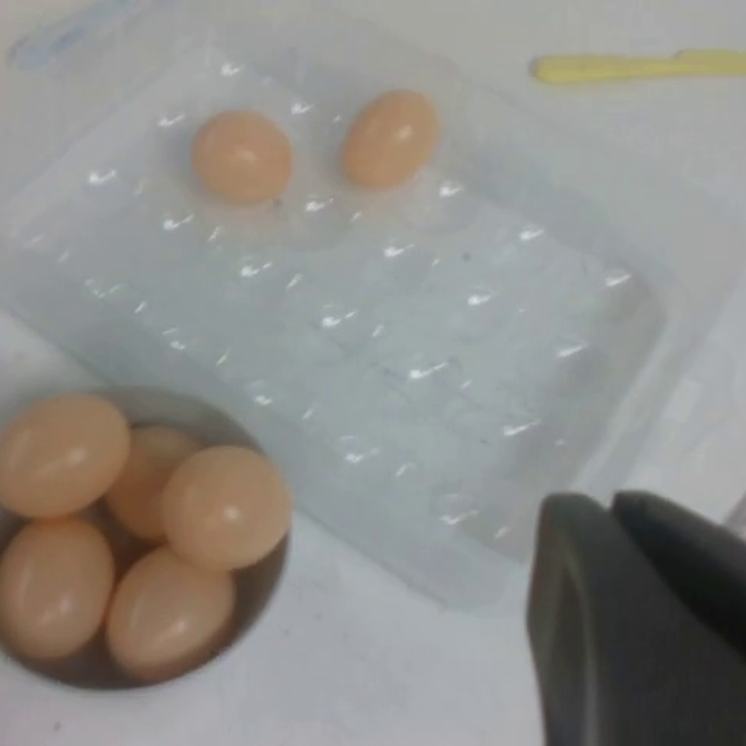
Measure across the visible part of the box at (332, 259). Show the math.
Real span: about 38.9 cm
Opposite edges: (0, 70), (643, 437)
Apparent span = sqrt((643 - 0)^2 + (437 - 70)^2) = 740 px
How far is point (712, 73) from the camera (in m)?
0.579
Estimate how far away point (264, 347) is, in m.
0.439
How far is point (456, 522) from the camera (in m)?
0.399
